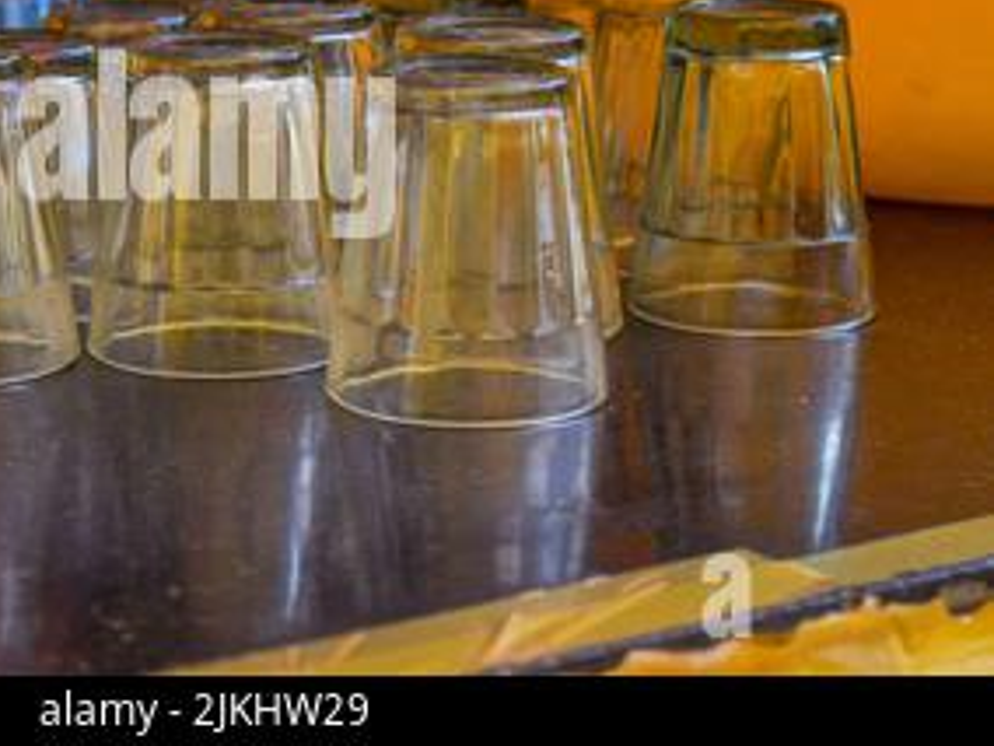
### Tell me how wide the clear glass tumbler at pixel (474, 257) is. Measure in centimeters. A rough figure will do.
6 cm

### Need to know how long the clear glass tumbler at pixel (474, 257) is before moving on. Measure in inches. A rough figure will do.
4 in

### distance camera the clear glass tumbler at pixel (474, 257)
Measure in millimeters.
1119 mm

